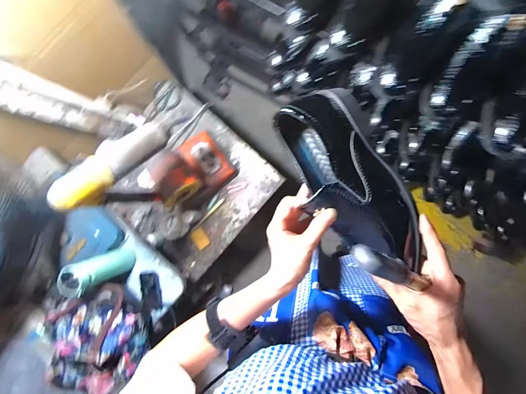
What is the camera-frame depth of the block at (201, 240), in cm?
97.0
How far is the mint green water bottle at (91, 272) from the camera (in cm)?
70.8
